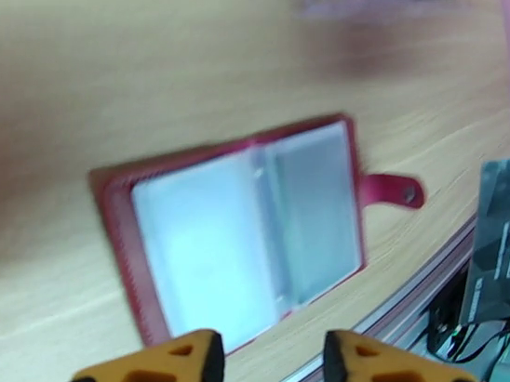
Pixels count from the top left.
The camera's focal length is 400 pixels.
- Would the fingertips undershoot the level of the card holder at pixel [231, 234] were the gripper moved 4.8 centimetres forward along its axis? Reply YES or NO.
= YES
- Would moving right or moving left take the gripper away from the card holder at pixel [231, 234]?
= right
